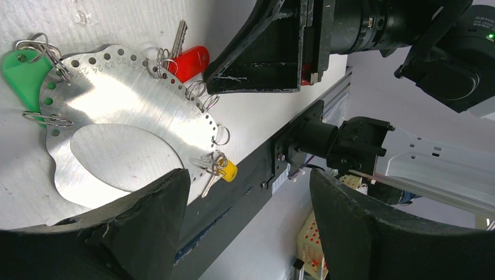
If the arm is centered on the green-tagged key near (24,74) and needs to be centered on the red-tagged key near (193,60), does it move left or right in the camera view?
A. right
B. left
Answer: A. right
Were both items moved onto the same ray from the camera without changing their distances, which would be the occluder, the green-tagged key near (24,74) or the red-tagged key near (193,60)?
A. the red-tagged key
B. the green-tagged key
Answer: B. the green-tagged key
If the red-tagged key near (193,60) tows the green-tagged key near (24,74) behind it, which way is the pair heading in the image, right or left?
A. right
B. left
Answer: A. right
